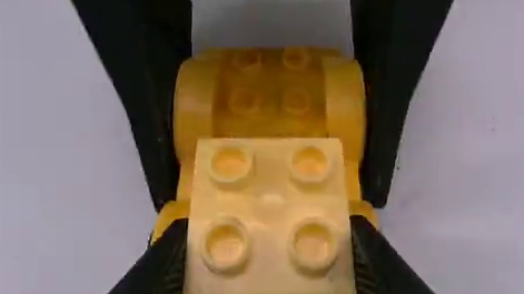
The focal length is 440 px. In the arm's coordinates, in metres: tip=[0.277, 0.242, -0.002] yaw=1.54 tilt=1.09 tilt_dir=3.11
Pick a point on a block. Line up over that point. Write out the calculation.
Block: pixel (270, 284)
Spot straight below the gripper: (273, 242)
Error right in the image ≈ -0.001 m
Error up in the image ≈ -0.010 m
Image right, in the arm's axes = (cos(yaw), sin(yaw)) = (cos(1.54), sin(1.54)) = (0.031, 1.000)
Image up, in the arm's axes = (-sin(yaw), cos(yaw)) = (-1.000, 0.031)
Move = error right × image right + error up × image up = -0.001 × (0.031, 1.000) + (-0.010) × (-1.000, 0.031) = (0.010, -0.001) m
Goal = tip + move = (0.277, 0.242) + (0.010, -0.001) = (0.287, 0.241) m
Distance to move = √(0.010² + (-0.001)²) = 0.010 m
Lined up already (within 0.02 m)? 0.010 < 0.02, so yes
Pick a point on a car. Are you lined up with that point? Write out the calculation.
Car: pixel (273, 102)
Spot straight below the gripper: (273, 242)
Error right in the image ≈ 0.001 m
Error up in the image ≈ 0.043 m
Image right, in the arm's axes = (cos(yaw), sin(yaw)) = (cos(1.54), sin(1.54)) = (0.031, 1.000)
Image up, in the arm's axes = (-sin(yaw), cos(yaw)) = (-1.000, 0.031)
Move = error right × image right + error up × image up = 0.001 × (0.031, 1.000) + 0.043 × (-1.000, 0.031) = (-0.043, 0.002) m
Goal = tip + move = (0.277, 0.242) + (-0.043, 0.002) = (0.234, 0.244) m
Distance to move = √((-0.043)² + 0.002²) = 0.043 m
Lined up (within 0.02 m)? 0.043 ≥ 0.02, so no
